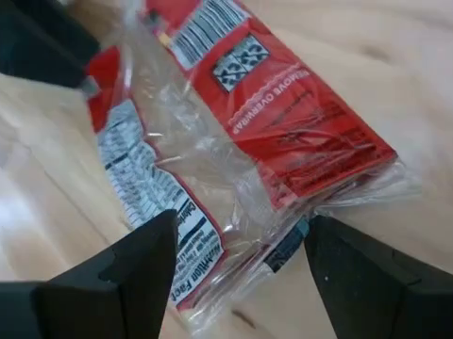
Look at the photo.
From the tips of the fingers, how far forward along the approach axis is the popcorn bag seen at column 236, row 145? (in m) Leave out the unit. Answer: 0.033
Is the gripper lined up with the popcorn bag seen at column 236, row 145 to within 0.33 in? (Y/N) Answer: N.
